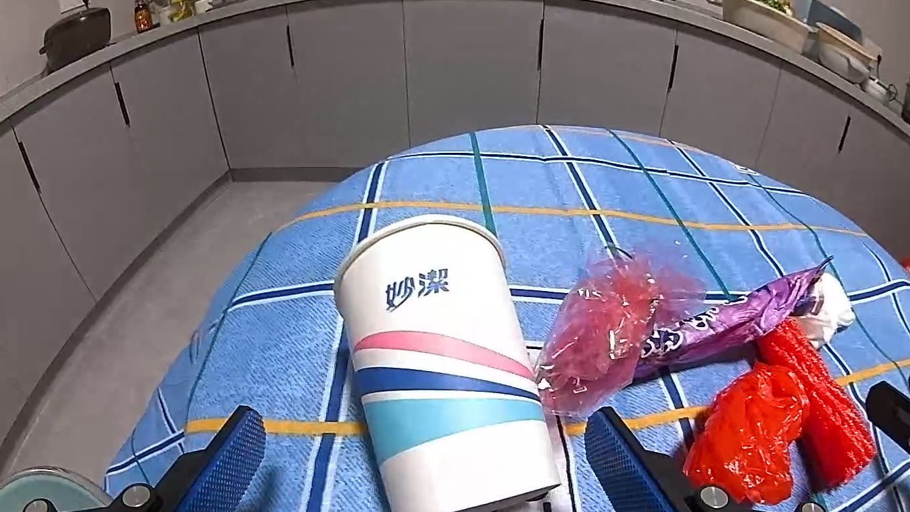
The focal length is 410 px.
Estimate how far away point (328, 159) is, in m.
1.50
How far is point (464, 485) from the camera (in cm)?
9.6
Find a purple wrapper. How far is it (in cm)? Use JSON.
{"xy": [724, 320], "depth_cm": 15.9}
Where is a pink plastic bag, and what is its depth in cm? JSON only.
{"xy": [604, 334], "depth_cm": 13.2}
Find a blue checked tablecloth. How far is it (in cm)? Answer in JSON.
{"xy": [624, 180], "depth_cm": 30.9}
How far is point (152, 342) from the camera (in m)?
1.01
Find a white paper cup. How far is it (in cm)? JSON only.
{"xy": [443, 367], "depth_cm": 11.0}
